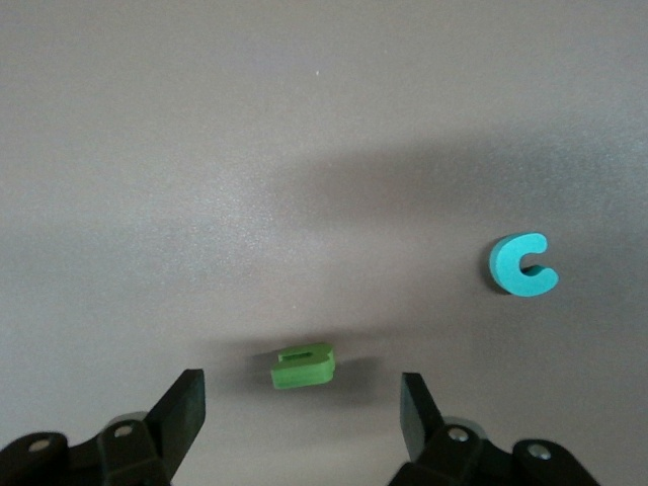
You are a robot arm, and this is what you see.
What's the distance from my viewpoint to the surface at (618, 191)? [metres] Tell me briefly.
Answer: Its depth is about 0.153 m.
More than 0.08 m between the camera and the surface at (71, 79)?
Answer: yep
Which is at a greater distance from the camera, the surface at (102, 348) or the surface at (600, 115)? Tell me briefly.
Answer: The surface at (102, 348) is the farther one.
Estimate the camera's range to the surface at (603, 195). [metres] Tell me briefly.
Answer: Its depth is about 0.153 m.
